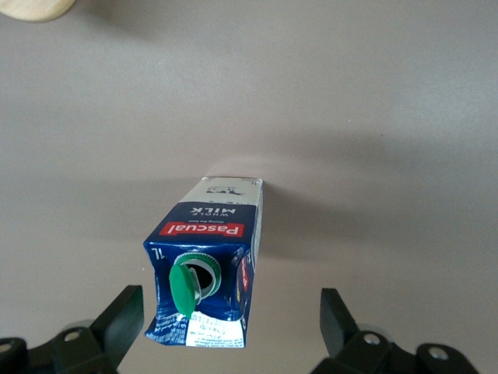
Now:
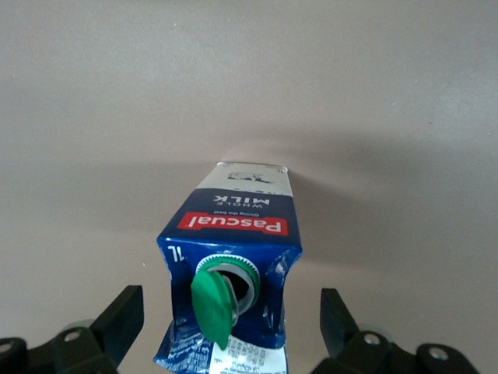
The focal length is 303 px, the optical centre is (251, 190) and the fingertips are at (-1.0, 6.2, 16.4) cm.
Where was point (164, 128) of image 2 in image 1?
[154, 150]
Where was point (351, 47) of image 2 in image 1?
[309, 75]
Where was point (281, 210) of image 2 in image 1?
[242, 217]
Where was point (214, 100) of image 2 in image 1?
[196, 125]
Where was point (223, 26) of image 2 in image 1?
[200, 63]
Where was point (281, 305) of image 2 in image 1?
[235, 288]
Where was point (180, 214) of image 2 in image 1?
[163, 223]
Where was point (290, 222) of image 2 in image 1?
[247, 226]
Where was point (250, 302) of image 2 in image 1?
[212, 287]
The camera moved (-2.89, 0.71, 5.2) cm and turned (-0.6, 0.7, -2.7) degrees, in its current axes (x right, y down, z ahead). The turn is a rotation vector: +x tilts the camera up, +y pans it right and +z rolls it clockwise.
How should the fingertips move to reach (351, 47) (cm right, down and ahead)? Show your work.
Match in image 1: (309, 75)
Lens distortion: small
With the camera's turn undone = (309, 75) rotated by (0.6, -0.7, 2.7) degrees = (311, 74)
Shift in x = 311 - 351 = -40 px
Pixels from centre = 311 - 251 = 60 px
Depth = (focal length * move right - pixels from centre * move ahead) / shift = (303 * (-2.89) - 60 * 5.2) / (-40) = (-875.67 - 312) / (-40) = -1187.67 / (-40) = 29.7 cm
Right of the camera ~ 9.9 cm
Down from the camera ~ -14.2 cm
From the fingertips = (right, down, depth) - fingertips = (9.9, -14.2, 29.7) - (-1.0, 6.2, 16.4) = (10.9, -20.4, 13.3) cm
Between the fingers? no
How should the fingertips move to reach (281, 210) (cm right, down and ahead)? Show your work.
Match in image 1: (242, 217)
Lens distortion: small
With the camera's turn undone = (242, 217) rotated by (0.6, -0.7, 2.7) degrees = (237, 213)
Shift in x = 237 - 281 = -44 px
Pixels from centre = 237 - 251 = -14 px
Depth = (focal length * move right - pixels from centre * move ahead) / shift = (303 * (-2.89) - (-14) * 5.2) / (-44) = (-875.67 - (-72.8)) / (-44) = -802.87 / (-44) = 18.2 cm
Right of the camera = (x - centre x) * depth / focal length = (281 - 251) * 18.2 / 303 = 1.8 cm
Down from the camera = (y - centre y) * depth / focal length = (210 - 190) * 18.2 / 303 = 1.2 cm
From the fingertips = (right, down, depth) - fingertips = (1.8, 1.2, 18.2) - (-1.0, 6.2, 16.4) = (2.8, -5.0, 1.8) cm
Between the fingers? no
